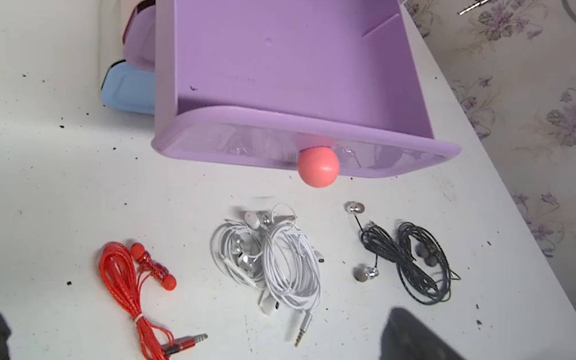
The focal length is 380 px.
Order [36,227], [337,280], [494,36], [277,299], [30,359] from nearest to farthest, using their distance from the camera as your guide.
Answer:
[30,359] < [36,227] < [277,299] < [337,280] < [494,36]

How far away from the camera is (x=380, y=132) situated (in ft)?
0.788

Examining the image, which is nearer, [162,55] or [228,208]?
[162,55]

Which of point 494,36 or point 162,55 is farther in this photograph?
point 494,36

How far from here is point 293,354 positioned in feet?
1.261

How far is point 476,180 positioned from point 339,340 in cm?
39.5

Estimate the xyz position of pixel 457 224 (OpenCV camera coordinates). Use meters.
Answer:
(0.221, 0.049, 0.622)

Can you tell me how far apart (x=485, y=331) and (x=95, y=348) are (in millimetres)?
461

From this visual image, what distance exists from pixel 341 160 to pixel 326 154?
0.032 meters

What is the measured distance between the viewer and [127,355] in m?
0.293

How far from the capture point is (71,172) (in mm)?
306

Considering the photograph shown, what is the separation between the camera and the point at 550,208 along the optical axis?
787mm

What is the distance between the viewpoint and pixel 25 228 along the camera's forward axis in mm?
270

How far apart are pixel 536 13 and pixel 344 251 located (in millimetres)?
593

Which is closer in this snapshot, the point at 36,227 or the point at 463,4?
the point at 36,227

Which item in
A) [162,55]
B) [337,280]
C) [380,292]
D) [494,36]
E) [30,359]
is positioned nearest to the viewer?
[162,55]

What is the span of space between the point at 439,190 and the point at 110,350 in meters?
0.495

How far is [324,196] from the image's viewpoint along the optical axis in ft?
1.590

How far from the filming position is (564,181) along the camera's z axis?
76.9 cm

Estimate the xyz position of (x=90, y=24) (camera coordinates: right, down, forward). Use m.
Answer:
(-0.214, -0.157, 0.365)

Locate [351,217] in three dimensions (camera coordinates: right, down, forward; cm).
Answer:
(6.8, 3.7, 49.9)

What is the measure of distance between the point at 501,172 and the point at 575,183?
101 millimetres

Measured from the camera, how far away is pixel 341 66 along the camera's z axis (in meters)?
0.320
